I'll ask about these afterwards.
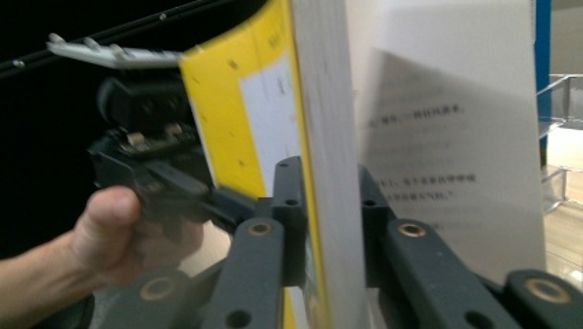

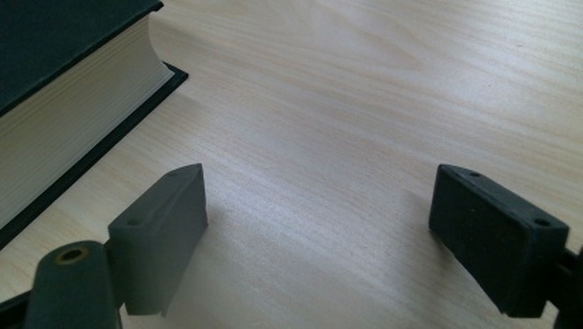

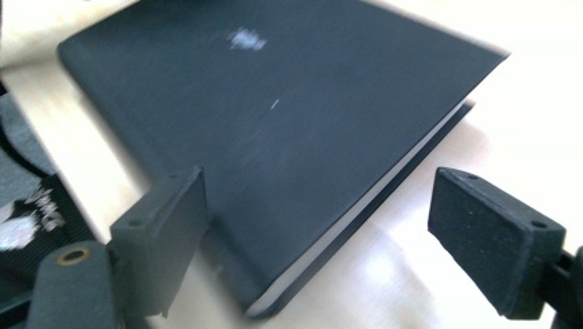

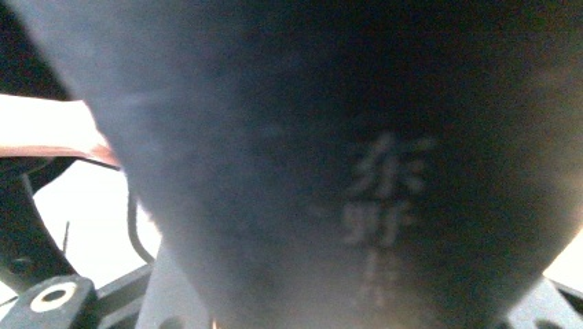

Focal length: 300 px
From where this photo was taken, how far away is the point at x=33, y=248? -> 34.6cm.
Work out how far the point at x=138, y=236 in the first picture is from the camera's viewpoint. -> I'd say 19.9cm.
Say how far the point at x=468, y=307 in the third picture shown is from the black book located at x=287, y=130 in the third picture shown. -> I get 9.7cm.
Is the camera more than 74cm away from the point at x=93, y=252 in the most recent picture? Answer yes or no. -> Yes
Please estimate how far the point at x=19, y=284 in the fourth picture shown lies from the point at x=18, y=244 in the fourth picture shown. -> Best guess: 5.0cm.
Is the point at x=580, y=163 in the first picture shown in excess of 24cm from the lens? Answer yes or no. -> Yes
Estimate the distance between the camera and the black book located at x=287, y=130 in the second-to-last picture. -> 12.2cm from the camera.
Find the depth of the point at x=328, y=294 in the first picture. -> 6.9cm from the camera.
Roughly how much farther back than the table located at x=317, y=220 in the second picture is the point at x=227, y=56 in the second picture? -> By about 4.0cm.
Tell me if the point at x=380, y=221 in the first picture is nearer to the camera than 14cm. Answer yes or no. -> Yes
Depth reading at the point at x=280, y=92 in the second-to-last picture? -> The camera is 13.4cm from the point at x=280, y=92 in the second-to-last picture.
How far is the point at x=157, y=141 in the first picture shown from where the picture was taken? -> 19.9cm, roughly.
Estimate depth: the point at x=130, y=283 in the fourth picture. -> 6.2cm.
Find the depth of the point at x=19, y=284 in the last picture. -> Around 34.2cm.
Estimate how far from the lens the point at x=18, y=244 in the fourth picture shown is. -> Roughly 33.3cm from the viewpoint.
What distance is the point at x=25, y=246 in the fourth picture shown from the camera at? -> Around 33.9cm.
